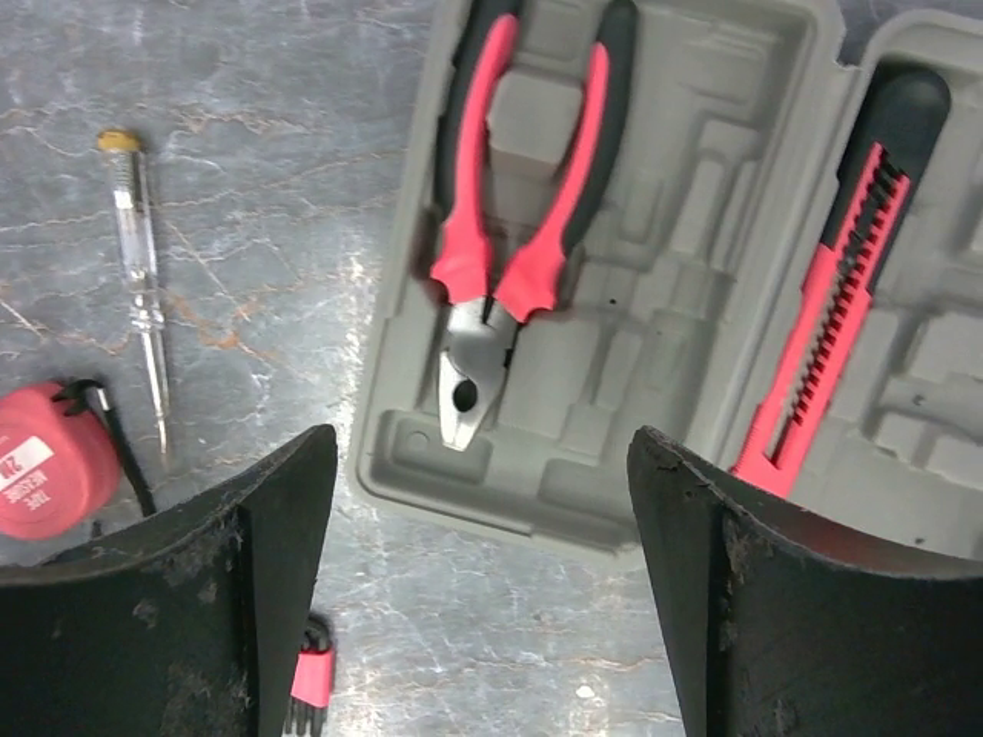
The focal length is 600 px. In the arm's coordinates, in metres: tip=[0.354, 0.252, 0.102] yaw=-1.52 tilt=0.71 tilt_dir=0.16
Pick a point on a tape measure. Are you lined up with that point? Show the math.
Tape measure: pixel (59, 461)
Where the gripper would land if lowered vertically: (498, 386)
Error right in the picture ≈ -0.175 m
Error up in the picture ≈ -0.033 m
Picture right, in the arm's axes = (cos(yaw), sin(yaw)) = (cos(-1.52), sin(-1.52)) = (0.051, -0.999)
Picture up, in the arm's axes = (-sin(yaw), cos(yaw)) = (0.999, 0.051)
Move = error right × picture right + error up × picture up = -0.175 × (0.051, -0.999) + (-0.033) × (0.999, 0.051) = (-0.042, 0.173) m
New position = tip + move = (0.354, 0.252) + (-0.042, 0.173) = (0.312, 0.425) m
Length of the move = √((-0.042)² + 0.173²) = 0.178 m
Lined up (within 0.02 m)? 0.178 ≥ 0.02, so no
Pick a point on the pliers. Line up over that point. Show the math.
Pliers: pixel (483, 326)
Where the gripper would land if lowered vertically: (498, 386)
Error right in the picture ≈ -0.005 m
Error up in the picture ≈ 0.021 m
Picture right, in the arm's axes = (cos(yaw), sin(yaw)) = (cos(-1.52), sin(-1.52)) = (0.051, -0.999)
Picture up, in the arm's axes = (-sin(yaw), cos(yaw)) = (0.999, 0.051)
Move = error right × picture right + error up × picture up = -0.005 × (0.051, -0.999) + 0.021 × (0.999, 0.051) = (0.021, 0.006) m
New position = tip + move = (0.354, 0.252) + (0.021, 0.006) = (0.375, 0.258) m
Length of the move = √(0.021² + 0.006²) = 0.022 m
Lined up before the move (within 0.02 m)? 0.022 ≥ 0.02, so no
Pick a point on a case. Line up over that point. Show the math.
Case: pixel (667, 330)
Where the gripper would land if lowered vertically: (498, 386)
Error right in the picture ≈ 0.060 m
Error up in the picture ≈ 0.019 m
Picture right, in the arm's axes = (cos(yaw), sin(yaw)) = (cos(-1.52), sin(-1.52)) = (0.051, -0.999)
Picture up, in the arm's axes = (-sin(yaw), cos(yaw)) = (0.999, 0.051)
Move = error right × picture right + error up × picture up = 0.060 × (0.051, -0.999) + 0.019 × (0.999, 0.051) = (0.022, -0.059) m
New position = tip + move = (0.354, 0.252) + (0.022, -0.059) = (0.376, 0.193) m
Length of the move = √(0.022² + (-0.059)²) = 0.063 m
Lined up before the move (within 0.02 m)? 0.063 ≥ 0.02, so no
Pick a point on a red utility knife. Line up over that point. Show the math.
Red utility knife: pixel (906, 106)
Where the gripper would land if lowered vertically: (498, 386)
Error right in the picture ≈ 0.128 m
Error up in the picture ≈ 0.091 m
Picture right, in the arm's axes = (cos(yaw), sin(yaw)) = (cos(-1.52), sin(-1.52)) = (0.051, -0.999)
Picture up, in the arm's axes = (-sin(yaw), cos(yaw)) = (0.999, 0.051)
Move = error right × picture right + error up × picture up = 0.128 × (0.051, -0.999) + 0.091 × (0.999, 0.051) = (0.097, -0.123) m
New position = tip + move = (0.354, 0.252) + (0.097, -0.123) = (0.451, 0.129) m
Length of the move = √(0.097² + (-0.123)²) = 0.157 m
Lined up before the move (within 0.02 m)? 0.157 ≥ 0.02, so no
